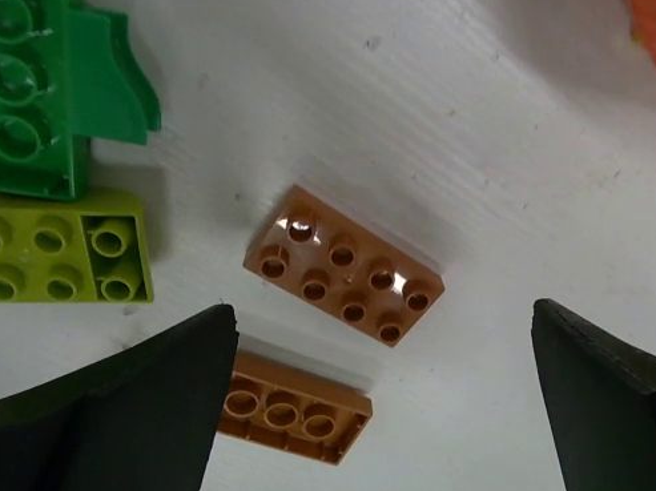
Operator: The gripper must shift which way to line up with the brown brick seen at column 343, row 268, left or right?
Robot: left
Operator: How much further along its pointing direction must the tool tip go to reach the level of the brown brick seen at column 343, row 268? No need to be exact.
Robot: 27 millimetres
